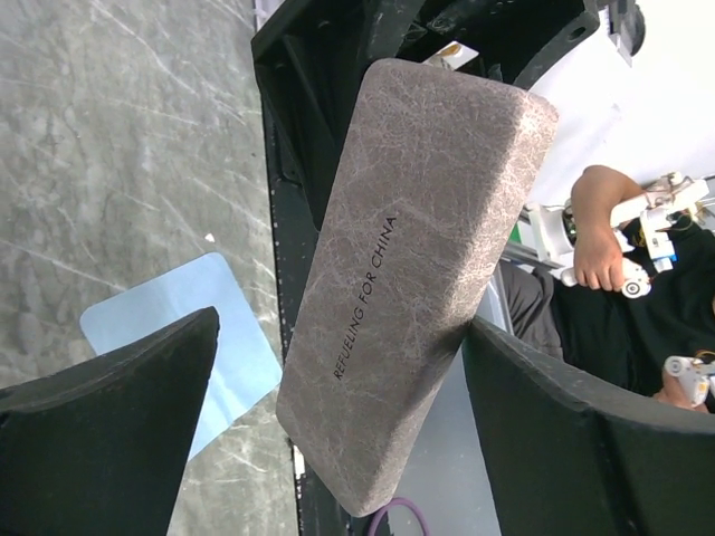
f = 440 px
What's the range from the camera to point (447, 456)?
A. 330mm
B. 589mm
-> B. 589mm
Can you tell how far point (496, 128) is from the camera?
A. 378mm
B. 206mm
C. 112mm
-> C. 112mm
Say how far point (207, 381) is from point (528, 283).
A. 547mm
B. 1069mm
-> B. 1069mm
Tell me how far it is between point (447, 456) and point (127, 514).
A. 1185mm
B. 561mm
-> B. 561mm
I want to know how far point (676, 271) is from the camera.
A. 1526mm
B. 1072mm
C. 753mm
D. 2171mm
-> B. 1072mm
